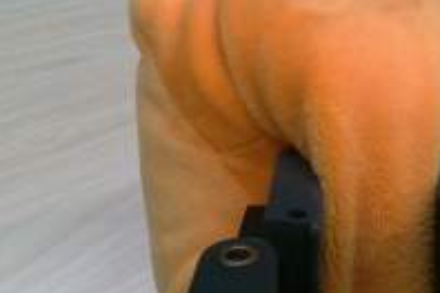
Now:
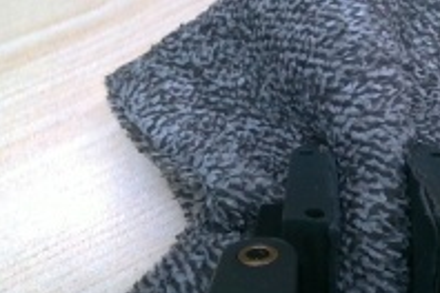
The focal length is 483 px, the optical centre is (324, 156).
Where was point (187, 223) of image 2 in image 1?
out of view
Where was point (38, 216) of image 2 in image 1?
out of view
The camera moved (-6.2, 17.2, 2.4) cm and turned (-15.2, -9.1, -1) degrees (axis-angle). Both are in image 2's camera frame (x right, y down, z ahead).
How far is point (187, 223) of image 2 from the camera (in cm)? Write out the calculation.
Same point in image 1: out of view, so can't triangulate
Depth by eye ~ 11.1 cm
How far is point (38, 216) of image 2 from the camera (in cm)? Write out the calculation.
Same point in image 1: out of view, so can't triangulate
Depth by eye ~ 12.0 cm
